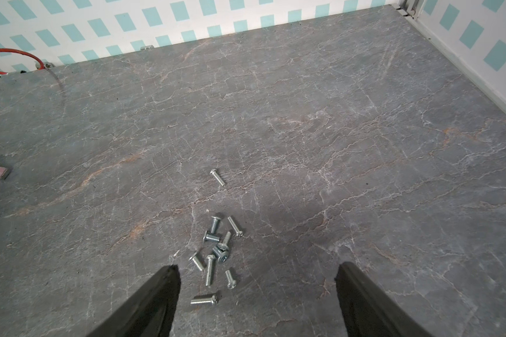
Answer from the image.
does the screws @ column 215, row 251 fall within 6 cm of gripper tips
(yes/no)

no

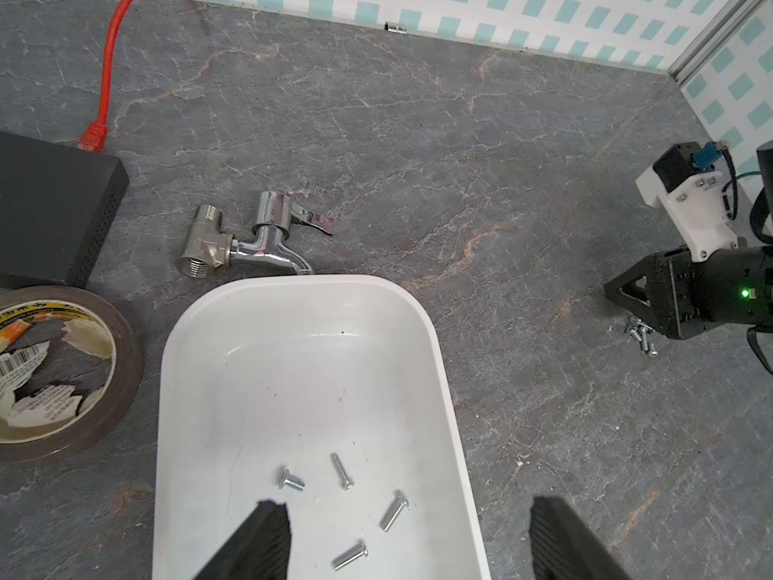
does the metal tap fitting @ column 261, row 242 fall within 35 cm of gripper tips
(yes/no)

yes

